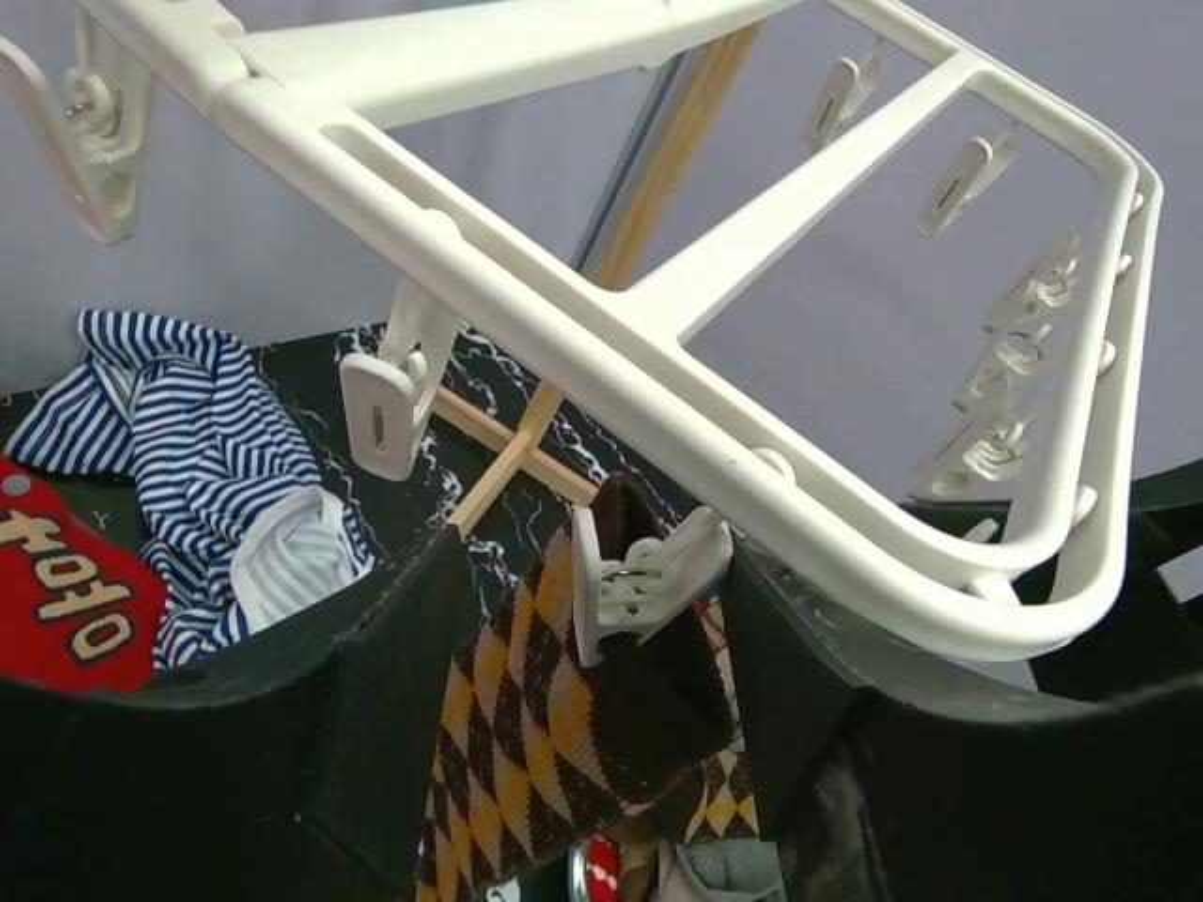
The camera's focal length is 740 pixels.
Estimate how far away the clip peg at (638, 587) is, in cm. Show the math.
Physical size ≈ 2.8 cm
Endpoints: (574, 587), (711, 587)
Size in the image = 711 - 574 = 137 px
Depth = focal length × physical size / size in the image = 740 × 2.8 / 137 = 15.1 cm
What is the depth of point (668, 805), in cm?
48.1
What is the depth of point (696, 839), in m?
0.476
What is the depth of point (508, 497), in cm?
68.1
